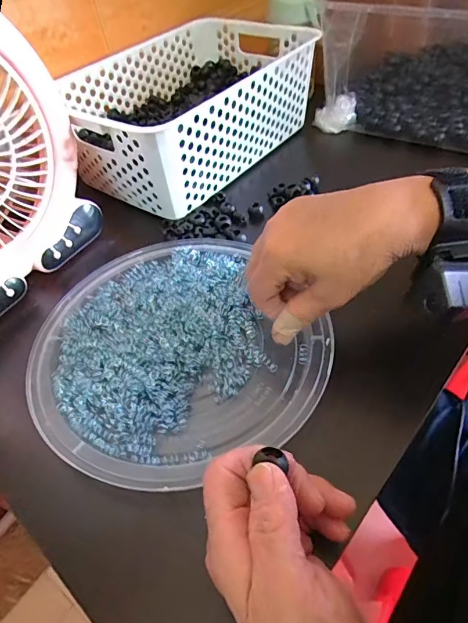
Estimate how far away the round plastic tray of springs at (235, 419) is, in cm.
34.1
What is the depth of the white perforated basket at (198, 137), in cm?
51.9
